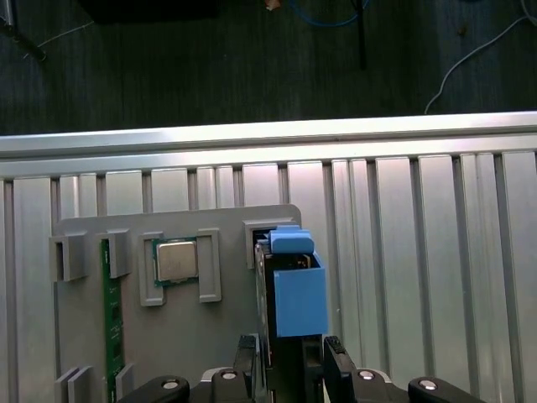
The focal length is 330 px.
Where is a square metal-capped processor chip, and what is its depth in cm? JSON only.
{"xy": [176, 262], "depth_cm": 26.9}
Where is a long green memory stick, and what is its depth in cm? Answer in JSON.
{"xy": [114, 364], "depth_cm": 25.6}
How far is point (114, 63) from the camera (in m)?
1.08
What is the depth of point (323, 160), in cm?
29.6
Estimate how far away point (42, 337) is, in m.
0.28
